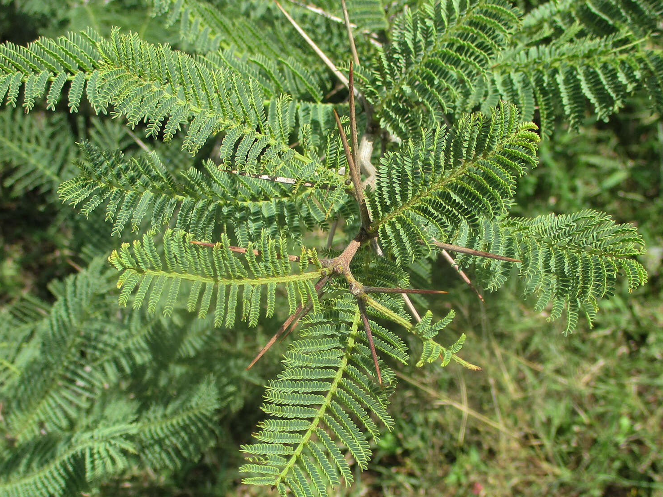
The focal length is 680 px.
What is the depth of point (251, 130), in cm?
27.9
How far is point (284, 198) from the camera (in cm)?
30.0
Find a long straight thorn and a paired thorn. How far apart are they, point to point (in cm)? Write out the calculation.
Long straight thorn: at (289, 323), depth ≈ 25.4 cm
Paired thorn: at (369, 338), depth ≈ 25.0 cm
Gap in the image plane ≈ 3.1 cm
Depth gap = 25.4 - 25.0 = 0.4 cm
Distance = sqrt(gap in the image plane^2 + depth gap^2) = sqrt(3.1^2 + 0.4^2) = 3.1 cm
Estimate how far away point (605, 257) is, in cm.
27.5
